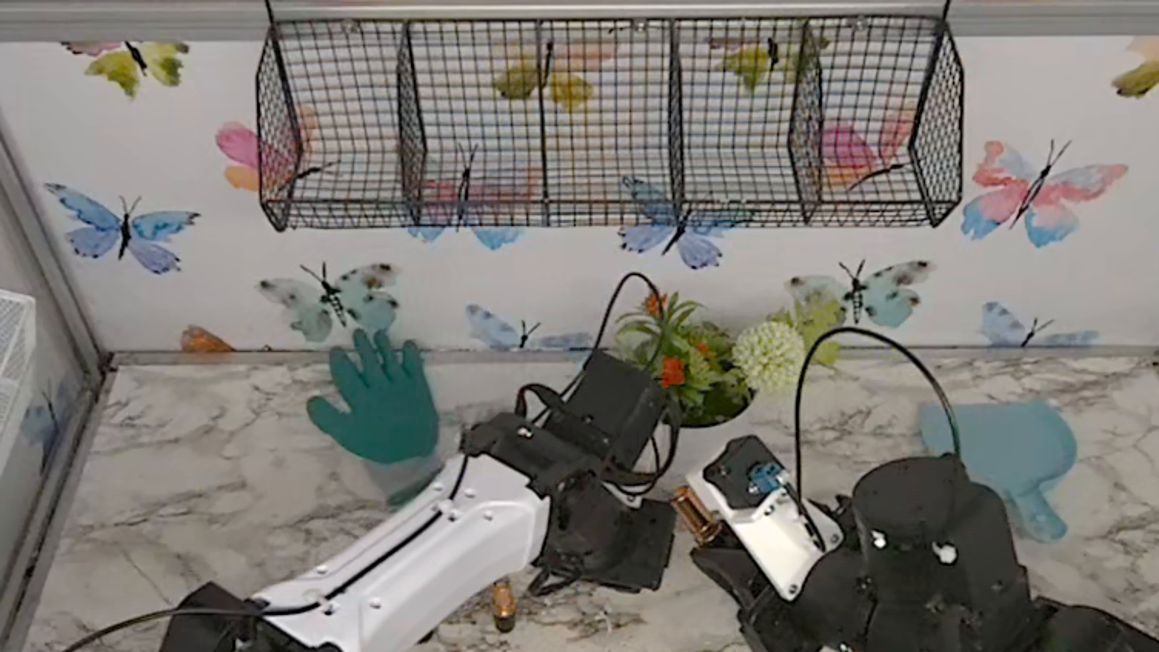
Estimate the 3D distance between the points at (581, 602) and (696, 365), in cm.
23.8
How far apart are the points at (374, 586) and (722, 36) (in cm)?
60.0
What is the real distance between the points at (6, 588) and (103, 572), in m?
0.11
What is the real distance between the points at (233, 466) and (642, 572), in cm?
50.7
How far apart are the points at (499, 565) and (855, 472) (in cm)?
58.2
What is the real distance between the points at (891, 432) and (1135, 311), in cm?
31.1
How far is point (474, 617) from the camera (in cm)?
102.9
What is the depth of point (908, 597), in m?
0.57
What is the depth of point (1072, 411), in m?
1.19
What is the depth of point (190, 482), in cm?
114.5
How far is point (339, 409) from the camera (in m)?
1.19
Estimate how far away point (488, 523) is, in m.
0.63
